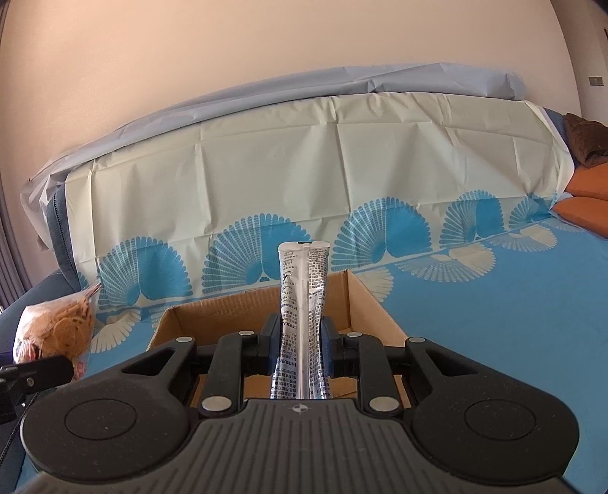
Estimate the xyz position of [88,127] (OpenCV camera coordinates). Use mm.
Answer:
(-662, -397, 638)

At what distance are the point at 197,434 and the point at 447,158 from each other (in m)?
0.796

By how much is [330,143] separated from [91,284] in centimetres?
68.5

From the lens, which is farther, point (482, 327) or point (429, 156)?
point (429, 156)

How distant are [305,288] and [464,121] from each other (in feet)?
2.673

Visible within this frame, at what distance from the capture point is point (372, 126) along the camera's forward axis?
0.632 m

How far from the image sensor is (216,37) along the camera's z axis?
2.077 ft

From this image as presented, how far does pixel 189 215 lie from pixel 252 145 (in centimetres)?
21.3

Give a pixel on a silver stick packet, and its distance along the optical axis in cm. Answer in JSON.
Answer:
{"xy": [302, 304], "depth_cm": 13.2}

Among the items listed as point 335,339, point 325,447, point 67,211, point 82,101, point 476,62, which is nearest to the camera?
point 325,447

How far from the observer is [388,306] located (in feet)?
1.708

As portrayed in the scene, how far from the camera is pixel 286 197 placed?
0.627 meters

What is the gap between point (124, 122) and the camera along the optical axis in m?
0.660

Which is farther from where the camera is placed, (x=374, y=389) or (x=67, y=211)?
(x=67, y=211)

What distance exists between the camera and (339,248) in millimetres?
659

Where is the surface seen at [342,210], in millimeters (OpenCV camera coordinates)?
(97, -102, 648)

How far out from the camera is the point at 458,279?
1.782 feet

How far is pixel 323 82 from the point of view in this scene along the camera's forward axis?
0.651 meters
